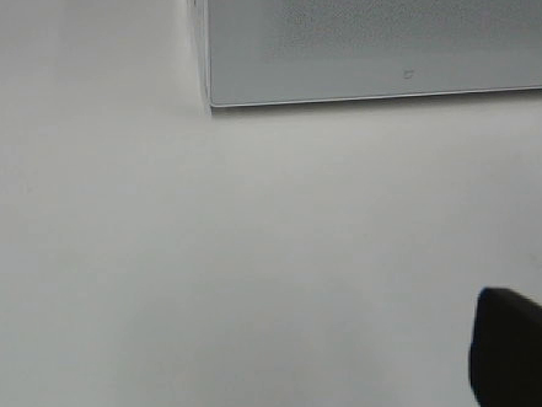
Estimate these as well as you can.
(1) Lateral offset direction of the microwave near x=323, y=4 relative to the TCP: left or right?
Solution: right
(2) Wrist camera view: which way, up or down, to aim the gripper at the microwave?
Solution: up
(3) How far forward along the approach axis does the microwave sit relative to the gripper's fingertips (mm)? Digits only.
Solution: 343
